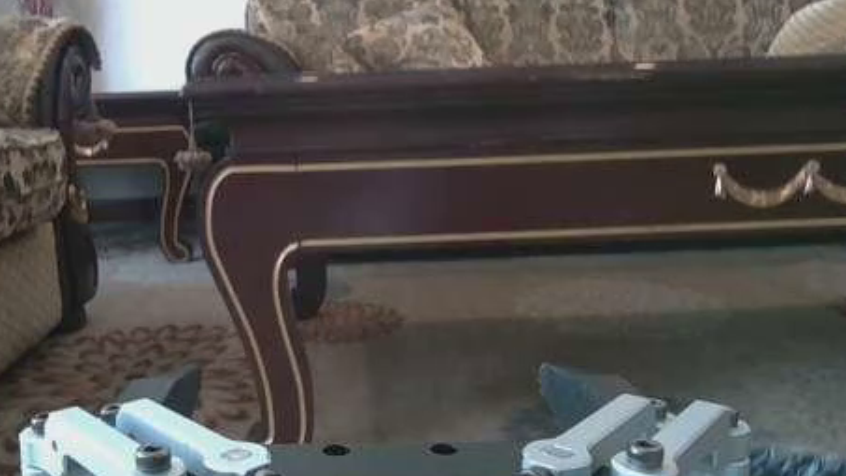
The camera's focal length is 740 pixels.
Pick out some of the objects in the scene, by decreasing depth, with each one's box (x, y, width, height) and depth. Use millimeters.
- patterned cushion: [344, 2, 143, 69]; 2370 mm
- wooden side table: [78, 91, 112, 172]; 2100 mm

